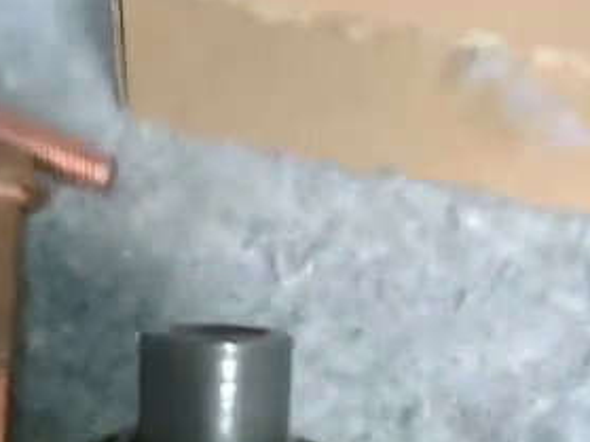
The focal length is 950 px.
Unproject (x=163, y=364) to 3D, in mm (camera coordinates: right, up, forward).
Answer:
(-17, -18, 120)

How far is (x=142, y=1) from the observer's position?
0.19 meters

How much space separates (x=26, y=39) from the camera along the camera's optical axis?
9.02 inches

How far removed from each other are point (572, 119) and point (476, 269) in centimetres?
3.9

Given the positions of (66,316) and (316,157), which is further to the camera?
(316,157)

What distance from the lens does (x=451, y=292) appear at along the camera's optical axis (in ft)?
0.70

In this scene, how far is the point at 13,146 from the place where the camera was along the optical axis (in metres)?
0.21

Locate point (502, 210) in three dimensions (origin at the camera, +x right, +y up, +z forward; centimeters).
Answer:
(4.8, 0.2, 22.5)

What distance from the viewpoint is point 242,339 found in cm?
12.2

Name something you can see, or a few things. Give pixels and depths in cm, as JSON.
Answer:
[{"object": "cardboard box", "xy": [491, 91], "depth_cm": 19.4}]

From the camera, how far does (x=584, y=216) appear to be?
0.23m

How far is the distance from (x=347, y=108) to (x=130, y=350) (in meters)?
0.07

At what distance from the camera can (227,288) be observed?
0.676 feet

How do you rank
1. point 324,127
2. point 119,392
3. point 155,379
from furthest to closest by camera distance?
point 324,127 > point 119,392 > point 155,379

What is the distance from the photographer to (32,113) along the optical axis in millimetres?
219

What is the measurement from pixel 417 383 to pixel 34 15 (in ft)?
0.41
